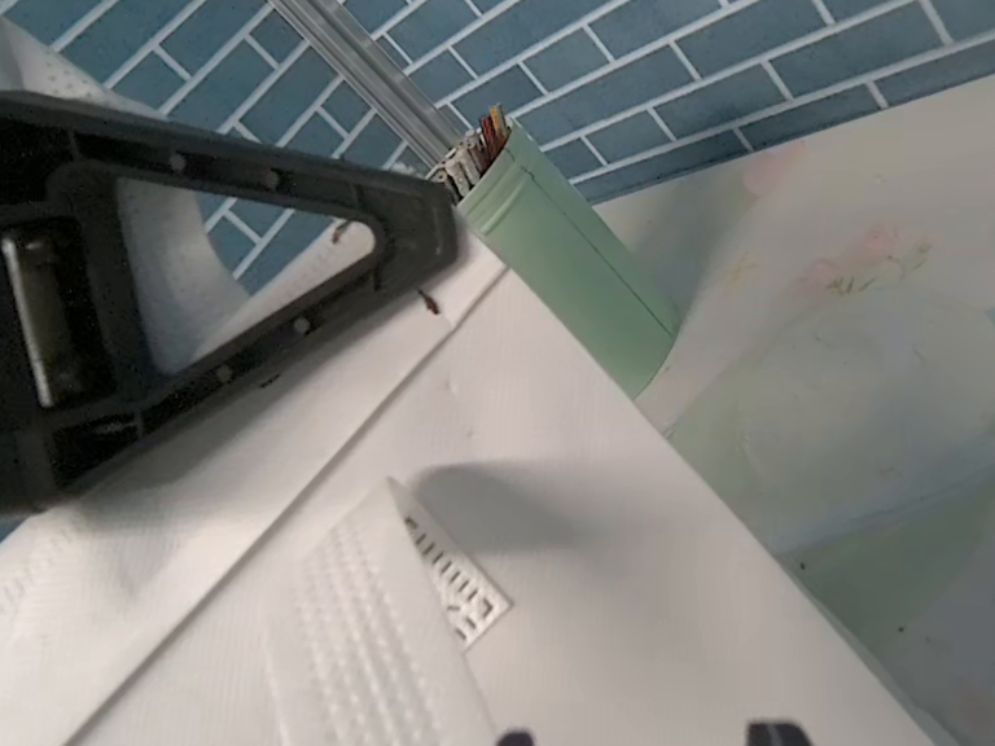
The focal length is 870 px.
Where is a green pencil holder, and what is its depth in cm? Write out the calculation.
Location: (531, 216)
Endpoints: (489, 170), (660, 365)
Apparent size = √((660 - 489)² + (365 - 170)²) = 259 px
True size ≈ 15.8 cm
Distance from the camera = focal length × true size / apparent size = 870 × 15.8 / 259 = 53.1 cm
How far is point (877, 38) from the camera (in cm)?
57.5
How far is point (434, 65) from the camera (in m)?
0.832
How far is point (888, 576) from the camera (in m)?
0.342
